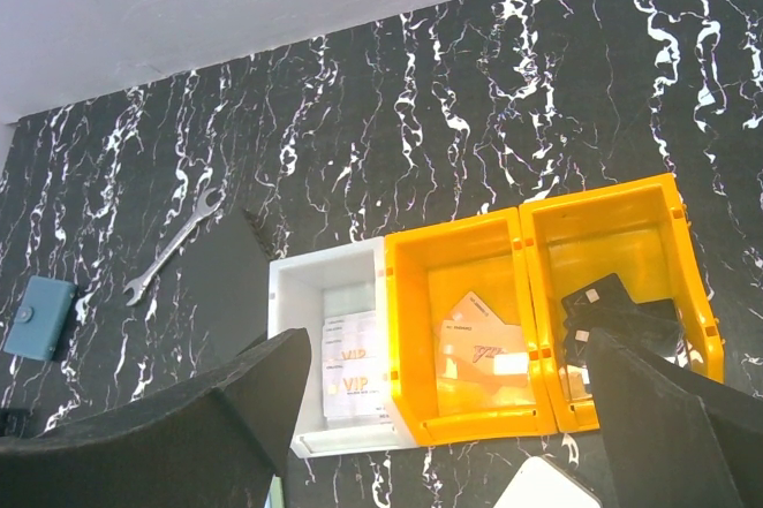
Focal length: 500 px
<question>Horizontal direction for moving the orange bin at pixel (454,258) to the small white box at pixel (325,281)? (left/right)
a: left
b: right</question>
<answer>a: left</answer>
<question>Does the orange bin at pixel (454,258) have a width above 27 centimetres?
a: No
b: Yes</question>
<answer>a: No</answer>
